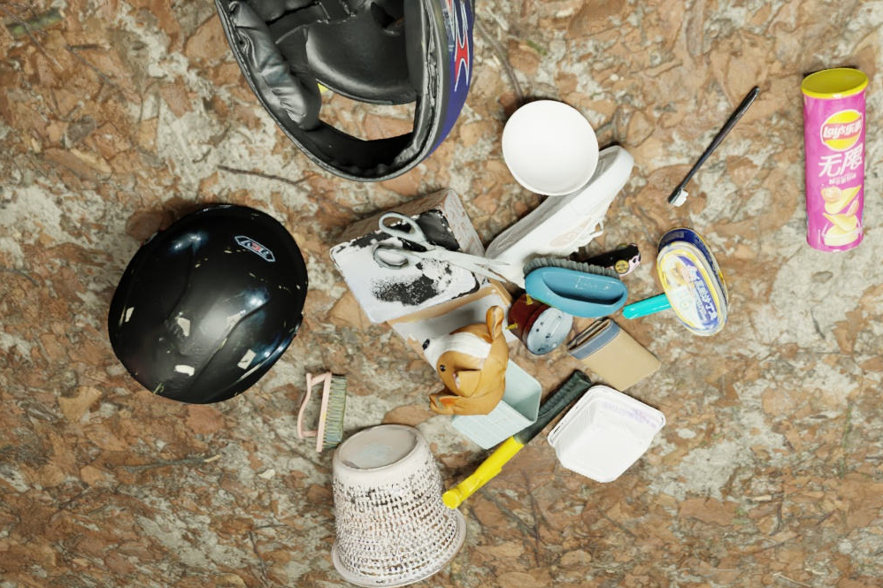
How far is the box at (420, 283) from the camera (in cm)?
112.6
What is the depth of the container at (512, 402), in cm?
124.5
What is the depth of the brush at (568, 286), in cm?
102.3
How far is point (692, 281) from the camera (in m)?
1.062
